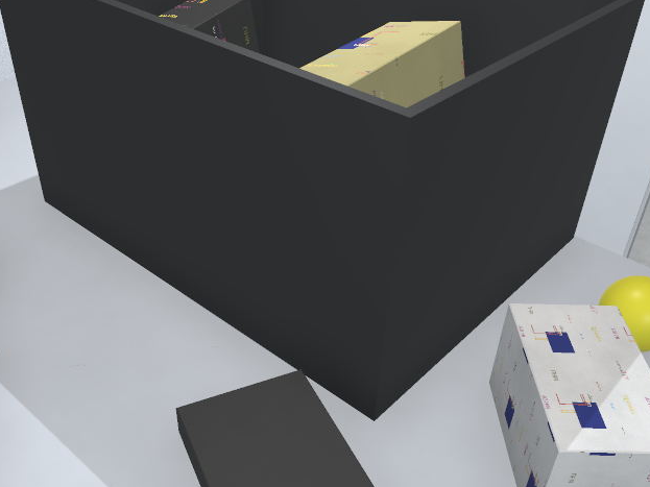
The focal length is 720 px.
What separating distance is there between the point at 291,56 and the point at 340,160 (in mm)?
437

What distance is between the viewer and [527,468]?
1.372 ft

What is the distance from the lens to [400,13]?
680 mm

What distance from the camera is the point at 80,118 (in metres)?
0.57

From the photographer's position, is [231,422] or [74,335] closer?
[231,422]

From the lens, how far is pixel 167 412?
1.559 feet

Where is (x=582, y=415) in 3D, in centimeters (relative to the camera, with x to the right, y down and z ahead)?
(14.0, 9.4, 38.9)

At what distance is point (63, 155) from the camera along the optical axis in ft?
2.02

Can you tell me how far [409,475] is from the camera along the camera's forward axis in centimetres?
44.2

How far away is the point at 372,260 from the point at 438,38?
254 millimetres

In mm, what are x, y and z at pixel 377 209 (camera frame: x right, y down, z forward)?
(28, -19, 391)

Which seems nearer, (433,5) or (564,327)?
(564,327)

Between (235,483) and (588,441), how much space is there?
0.19 metres

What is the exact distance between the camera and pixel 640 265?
63.5 cm

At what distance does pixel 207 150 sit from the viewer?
0.47 m

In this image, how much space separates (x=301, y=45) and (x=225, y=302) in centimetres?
35.7
